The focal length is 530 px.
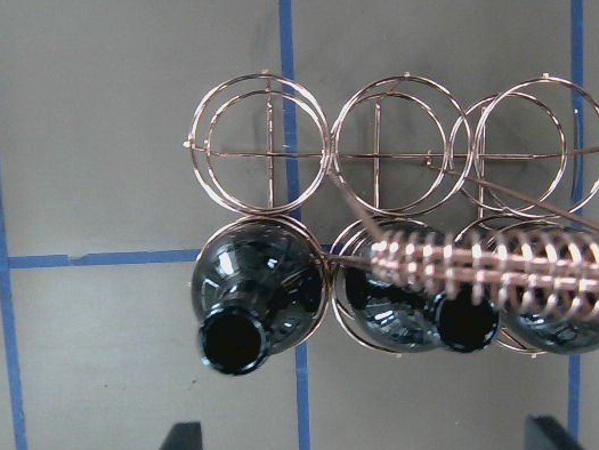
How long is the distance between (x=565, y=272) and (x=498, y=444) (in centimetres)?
40.5

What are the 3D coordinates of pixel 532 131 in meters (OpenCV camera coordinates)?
(0.193, -0.077, 0.429)

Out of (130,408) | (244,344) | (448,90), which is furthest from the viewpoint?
(130,408)

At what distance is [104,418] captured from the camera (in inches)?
18.09

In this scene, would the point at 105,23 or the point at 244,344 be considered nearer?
the point at 244,344

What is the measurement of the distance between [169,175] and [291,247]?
0.193m

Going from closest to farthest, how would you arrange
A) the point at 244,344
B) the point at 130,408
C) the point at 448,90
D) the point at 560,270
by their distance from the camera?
the point at 560,270 < the point at 244,344 < the point at 448,90 < the point at 130,408

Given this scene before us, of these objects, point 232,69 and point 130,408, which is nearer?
point 232,69

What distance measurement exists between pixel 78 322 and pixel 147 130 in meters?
0.172

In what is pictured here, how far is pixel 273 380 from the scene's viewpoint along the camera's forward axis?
1.488ft

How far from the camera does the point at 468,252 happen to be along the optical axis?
11.8cm

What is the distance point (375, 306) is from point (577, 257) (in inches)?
6.58

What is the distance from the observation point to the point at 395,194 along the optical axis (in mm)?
436

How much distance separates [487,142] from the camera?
43.1 centimetres

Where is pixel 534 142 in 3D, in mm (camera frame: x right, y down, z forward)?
(195, -69, 430)

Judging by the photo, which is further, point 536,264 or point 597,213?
point 597,213

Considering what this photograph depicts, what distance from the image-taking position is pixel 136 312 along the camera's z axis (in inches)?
17.72

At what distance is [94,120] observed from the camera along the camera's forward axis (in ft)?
1.430

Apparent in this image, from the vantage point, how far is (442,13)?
0.422 metres

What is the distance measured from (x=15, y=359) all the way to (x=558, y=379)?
467 millimetres

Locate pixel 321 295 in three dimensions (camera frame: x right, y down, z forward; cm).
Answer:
(1.2, 3.9, 29.4)

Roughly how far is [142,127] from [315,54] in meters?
0.152

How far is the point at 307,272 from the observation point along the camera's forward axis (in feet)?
0.921
